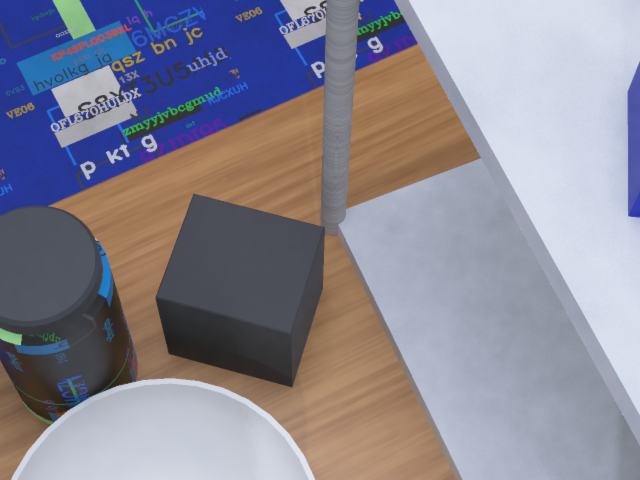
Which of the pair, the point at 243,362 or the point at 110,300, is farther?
the point at 243,362

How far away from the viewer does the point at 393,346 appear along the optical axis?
31.23 inches

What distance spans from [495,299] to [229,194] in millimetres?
176

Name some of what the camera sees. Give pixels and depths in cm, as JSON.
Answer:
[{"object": "jar", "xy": [59, 312], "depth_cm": 64.1}]

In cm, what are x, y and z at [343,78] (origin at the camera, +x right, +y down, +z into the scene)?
(1.2, -8.0, 67.2)

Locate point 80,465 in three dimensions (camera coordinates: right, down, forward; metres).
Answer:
(-0.131, 0.123, 0.743)

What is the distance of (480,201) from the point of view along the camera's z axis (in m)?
0.82

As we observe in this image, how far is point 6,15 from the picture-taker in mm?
1638

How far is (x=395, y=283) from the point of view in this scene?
0.80 metres

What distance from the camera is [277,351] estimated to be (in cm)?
74.0

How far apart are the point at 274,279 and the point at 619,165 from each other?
0.865ft

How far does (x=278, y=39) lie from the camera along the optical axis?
1627mm

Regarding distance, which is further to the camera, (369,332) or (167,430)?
(369,332)

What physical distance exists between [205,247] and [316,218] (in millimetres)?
119

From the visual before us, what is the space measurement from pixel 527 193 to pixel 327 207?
308 millimetres

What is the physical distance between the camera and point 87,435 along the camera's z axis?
74.0 cm

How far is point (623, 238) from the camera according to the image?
49.1 centimetres

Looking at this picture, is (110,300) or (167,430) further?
(167,430)
